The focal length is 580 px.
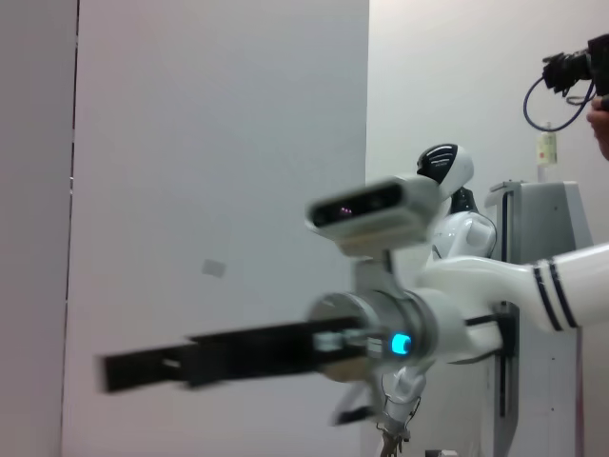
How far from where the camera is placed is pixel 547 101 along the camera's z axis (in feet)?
8.299

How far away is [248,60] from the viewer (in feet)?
2.623

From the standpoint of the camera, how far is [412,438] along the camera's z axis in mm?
2466

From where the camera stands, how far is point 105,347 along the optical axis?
31.03 inches

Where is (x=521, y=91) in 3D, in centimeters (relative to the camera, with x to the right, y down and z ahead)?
(97.0, -60.5, 253.6)

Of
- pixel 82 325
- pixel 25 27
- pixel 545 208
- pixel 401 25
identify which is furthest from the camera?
pixel 401 25

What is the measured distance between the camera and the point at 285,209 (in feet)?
2.579

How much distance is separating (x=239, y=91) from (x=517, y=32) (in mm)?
2116

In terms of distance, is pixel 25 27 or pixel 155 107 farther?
pixel 155 107

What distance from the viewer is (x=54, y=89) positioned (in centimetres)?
77.1

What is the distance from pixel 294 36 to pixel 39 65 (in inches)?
13.00

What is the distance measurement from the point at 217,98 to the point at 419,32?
1.990m

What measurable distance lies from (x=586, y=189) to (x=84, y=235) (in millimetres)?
2280

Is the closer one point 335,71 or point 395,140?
point 335,71

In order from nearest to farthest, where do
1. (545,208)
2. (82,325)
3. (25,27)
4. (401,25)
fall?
(25,27) < (82,325) < (545,208) < (401,25)

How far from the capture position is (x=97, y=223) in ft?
2.616

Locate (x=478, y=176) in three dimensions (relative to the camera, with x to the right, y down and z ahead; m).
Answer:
(0.788, -0.240, 2.550)

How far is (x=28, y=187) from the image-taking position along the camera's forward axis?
706 millimetres

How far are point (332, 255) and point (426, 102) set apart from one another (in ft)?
6.409

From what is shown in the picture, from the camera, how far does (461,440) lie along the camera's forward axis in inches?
95.98

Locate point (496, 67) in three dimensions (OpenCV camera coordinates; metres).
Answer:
(0.859, -0.713, 2.536)

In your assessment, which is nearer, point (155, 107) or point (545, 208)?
point (155, 107)

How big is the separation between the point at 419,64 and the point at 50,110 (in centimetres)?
207.5
